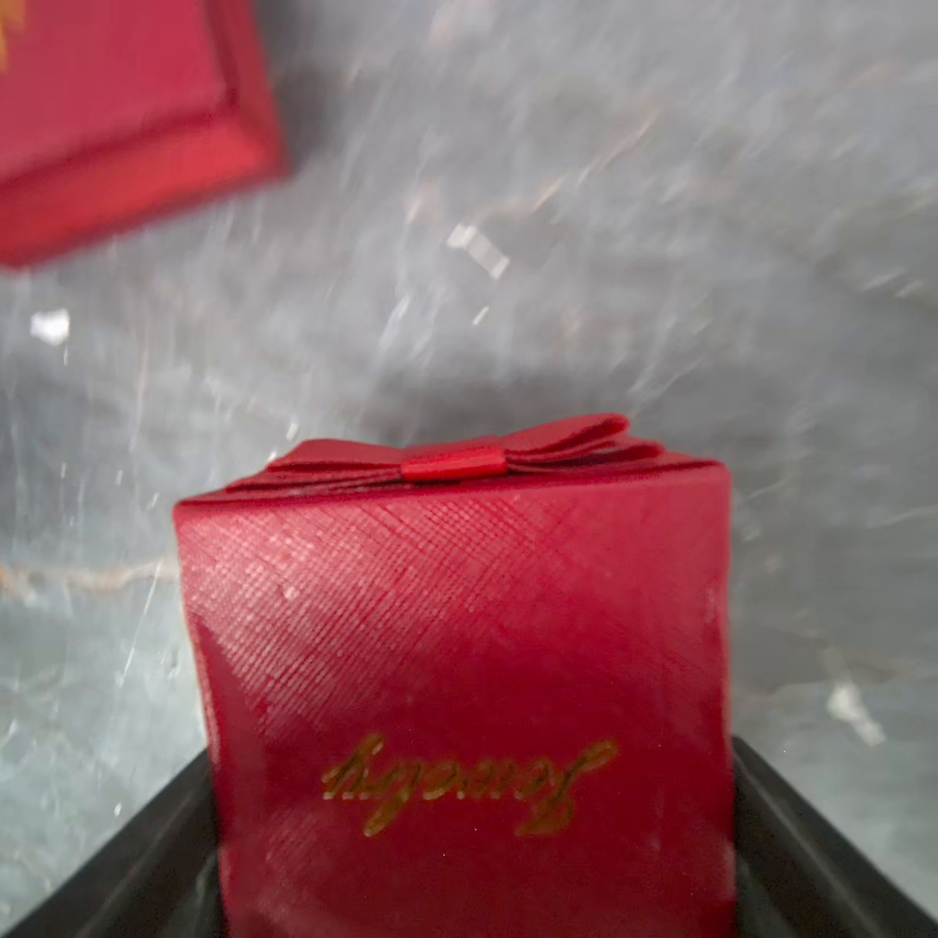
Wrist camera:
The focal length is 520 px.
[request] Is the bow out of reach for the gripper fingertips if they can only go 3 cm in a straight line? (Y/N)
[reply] Y
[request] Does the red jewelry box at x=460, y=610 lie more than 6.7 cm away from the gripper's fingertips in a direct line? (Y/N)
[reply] N
